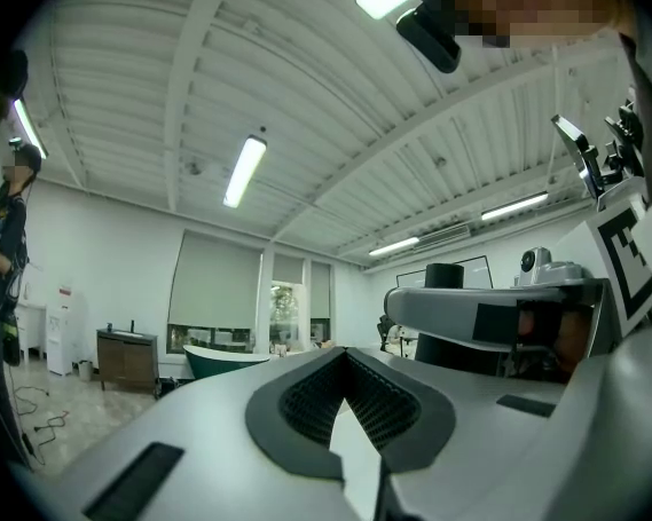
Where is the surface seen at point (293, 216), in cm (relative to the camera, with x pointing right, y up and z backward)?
(-53.1, 71.5, -280.0)

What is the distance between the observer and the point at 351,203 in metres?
2.643

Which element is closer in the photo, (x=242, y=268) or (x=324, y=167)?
(x=324, y=167)

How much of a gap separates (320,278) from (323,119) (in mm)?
3424

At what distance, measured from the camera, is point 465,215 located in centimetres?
266.3

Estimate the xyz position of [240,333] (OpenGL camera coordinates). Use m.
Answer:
(-1.594, -1.331, -2.904)

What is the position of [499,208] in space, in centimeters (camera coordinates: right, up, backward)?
(261.3, 81.7, -185.2)

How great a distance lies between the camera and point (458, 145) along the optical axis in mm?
1421

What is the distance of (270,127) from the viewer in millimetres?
1446

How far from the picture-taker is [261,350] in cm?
293.4

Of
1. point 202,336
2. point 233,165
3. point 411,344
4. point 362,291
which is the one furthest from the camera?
point 362,291

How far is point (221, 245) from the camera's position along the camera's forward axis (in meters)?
3.014

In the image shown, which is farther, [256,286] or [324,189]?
[256,286]

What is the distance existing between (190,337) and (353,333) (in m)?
3.636

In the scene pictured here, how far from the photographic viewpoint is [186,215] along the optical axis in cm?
243.2

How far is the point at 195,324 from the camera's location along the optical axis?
245.2 cm

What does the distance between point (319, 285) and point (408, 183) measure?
2994 millimetres

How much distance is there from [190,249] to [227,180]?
1.437 m

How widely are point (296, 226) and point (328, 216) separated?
0.699 meters

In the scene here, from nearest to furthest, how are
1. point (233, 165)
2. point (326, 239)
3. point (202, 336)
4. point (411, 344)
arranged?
1. point (233, 165)
2. point (202, 336)
3. point (411, 344)
4. point (326, 239)

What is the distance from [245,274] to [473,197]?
164.10 inches

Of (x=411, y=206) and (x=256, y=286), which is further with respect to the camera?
(x=256, y=286)

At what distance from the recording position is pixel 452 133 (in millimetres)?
1301
